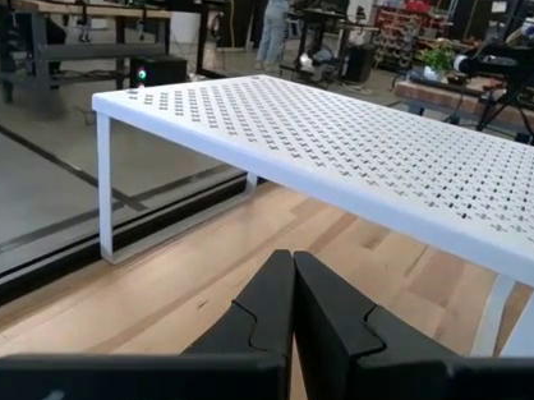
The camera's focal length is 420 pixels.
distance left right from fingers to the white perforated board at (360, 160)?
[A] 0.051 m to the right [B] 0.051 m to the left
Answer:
A
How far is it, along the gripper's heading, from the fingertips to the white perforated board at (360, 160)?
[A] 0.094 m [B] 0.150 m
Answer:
B
